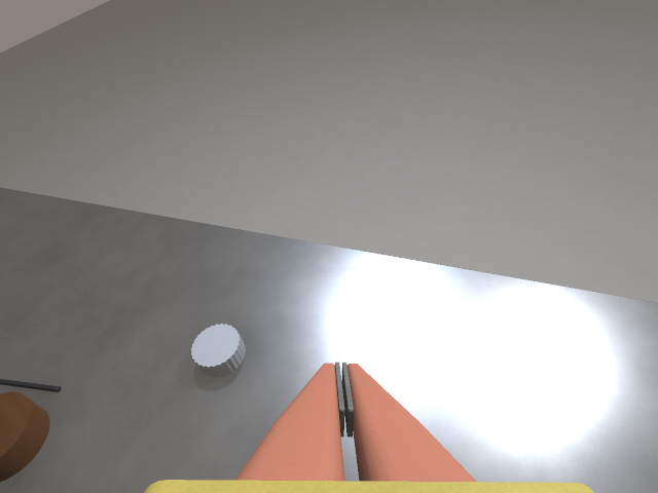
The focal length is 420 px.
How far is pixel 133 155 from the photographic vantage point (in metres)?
2.214

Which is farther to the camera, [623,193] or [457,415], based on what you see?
[623,193]

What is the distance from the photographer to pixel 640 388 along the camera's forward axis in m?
0.272

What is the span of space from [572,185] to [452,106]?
2.495 feet

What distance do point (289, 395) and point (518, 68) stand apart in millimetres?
2451

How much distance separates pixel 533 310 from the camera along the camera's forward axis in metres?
0.324

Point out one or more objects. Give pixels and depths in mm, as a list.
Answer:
- cap [218, 350]: 322 mm

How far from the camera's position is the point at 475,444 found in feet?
0.863

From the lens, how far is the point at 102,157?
2250mm

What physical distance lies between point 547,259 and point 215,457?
129.2 cm

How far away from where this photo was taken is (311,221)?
63.90 inches

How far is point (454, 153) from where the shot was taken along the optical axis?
179.4cm

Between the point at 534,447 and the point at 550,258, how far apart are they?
3.975 ft

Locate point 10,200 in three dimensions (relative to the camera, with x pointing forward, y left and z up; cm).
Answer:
(56.0, 42.2, 6.1)

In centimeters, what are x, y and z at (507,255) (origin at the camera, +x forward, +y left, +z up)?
(135.8, -57.4, -2.8)

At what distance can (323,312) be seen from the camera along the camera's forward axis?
1.156 ft

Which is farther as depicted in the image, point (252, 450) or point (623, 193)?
point (623, 193)
